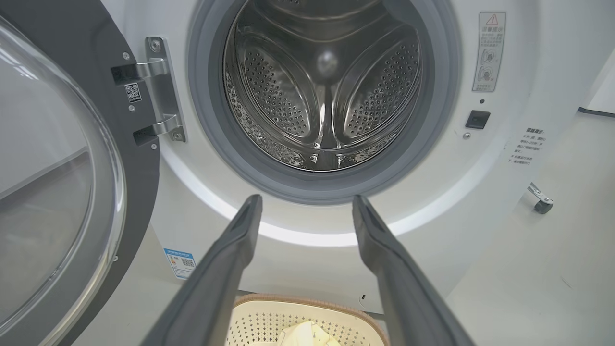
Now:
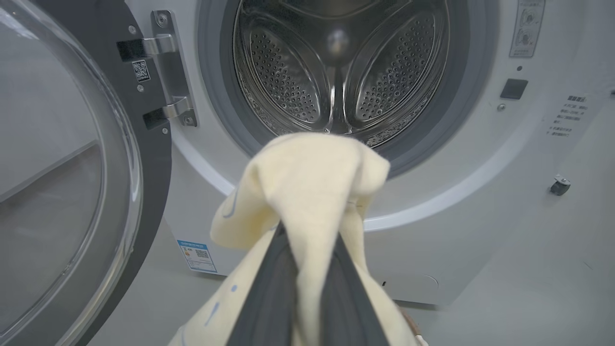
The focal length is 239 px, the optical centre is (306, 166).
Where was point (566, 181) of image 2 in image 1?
[549, 200]
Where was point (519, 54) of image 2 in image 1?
[481, 88]
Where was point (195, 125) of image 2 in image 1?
[184, 140]
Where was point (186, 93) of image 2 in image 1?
[176, 111]
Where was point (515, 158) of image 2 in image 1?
[481, 183]
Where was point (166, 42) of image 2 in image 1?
[158, 66]
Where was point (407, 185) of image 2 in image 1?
[382, 203]
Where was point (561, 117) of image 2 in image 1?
[522, 147]
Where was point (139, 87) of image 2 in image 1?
[130, 107]
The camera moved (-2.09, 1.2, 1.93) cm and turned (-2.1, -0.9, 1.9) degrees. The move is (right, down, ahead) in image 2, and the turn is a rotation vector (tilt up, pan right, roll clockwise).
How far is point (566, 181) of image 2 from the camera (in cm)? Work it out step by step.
Same point in image 1: (549, 200)
Lens distortion: too large to triangulate
Estimated depth ≈ 79.3 cm
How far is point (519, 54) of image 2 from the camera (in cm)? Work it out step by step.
Same point in image 1: (481, 88)
Lens distortion: too large to triangulate
Estimated depth ≈ 22.3 cm
